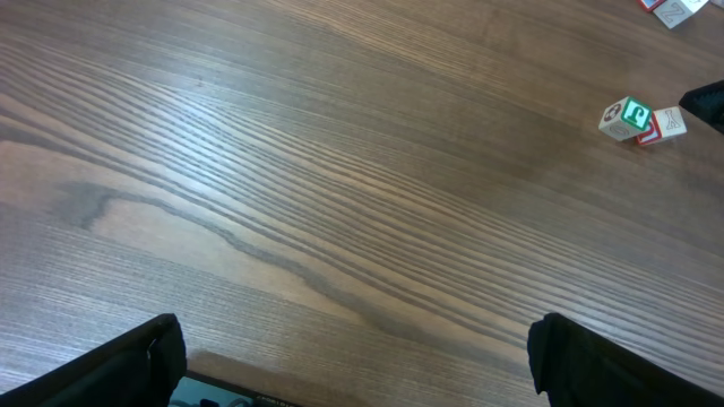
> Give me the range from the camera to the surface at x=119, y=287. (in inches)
12.7
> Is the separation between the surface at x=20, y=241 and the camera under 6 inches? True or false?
false
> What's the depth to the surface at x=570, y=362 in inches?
3.2
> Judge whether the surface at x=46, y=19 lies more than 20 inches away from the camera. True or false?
false
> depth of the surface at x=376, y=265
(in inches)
13.8
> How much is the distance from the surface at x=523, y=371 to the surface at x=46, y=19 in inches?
22.5
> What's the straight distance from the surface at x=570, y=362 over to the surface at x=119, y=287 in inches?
14.2
